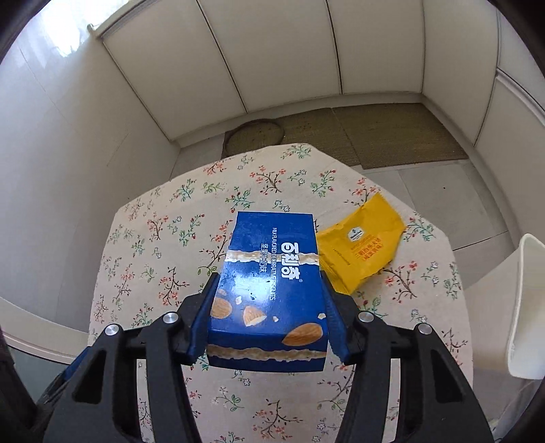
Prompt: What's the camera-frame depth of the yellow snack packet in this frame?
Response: The yellow snack packet has a depth from the camera of 21 cm.

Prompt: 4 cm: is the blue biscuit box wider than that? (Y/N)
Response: Y.

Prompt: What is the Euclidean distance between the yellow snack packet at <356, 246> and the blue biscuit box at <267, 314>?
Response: The vector from the yellow snack packet at <356, 246> to the blue biscuit box at <267, 314> has a length of 16 cm.

